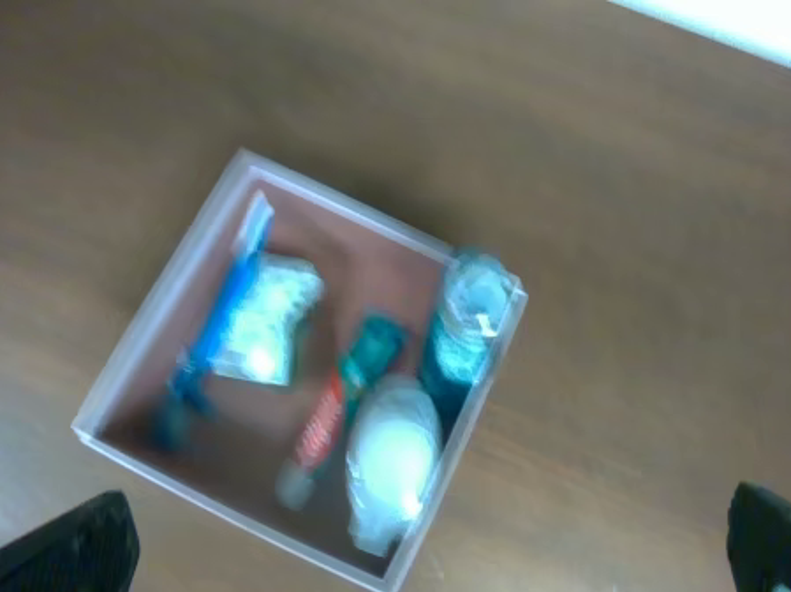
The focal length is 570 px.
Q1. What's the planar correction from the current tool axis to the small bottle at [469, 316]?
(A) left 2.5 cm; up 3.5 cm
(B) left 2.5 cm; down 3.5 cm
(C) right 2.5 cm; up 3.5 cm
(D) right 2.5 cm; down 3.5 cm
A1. (D) right 2.5 cm; down 3.5 cm

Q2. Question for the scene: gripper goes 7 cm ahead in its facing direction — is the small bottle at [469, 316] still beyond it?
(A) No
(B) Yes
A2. (B) Yes

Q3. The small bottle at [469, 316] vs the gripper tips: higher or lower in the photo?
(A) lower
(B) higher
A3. (B) higher

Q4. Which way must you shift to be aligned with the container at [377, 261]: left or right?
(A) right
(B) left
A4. (B) left

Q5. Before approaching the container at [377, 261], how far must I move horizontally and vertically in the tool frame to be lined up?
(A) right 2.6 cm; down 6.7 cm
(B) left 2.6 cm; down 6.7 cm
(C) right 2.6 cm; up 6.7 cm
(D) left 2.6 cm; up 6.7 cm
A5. (B) left 2.6 cm; down 6.7 cm

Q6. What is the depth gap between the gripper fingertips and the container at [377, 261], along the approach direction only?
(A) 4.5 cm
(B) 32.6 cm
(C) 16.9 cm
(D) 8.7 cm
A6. (B) 32.6 cm

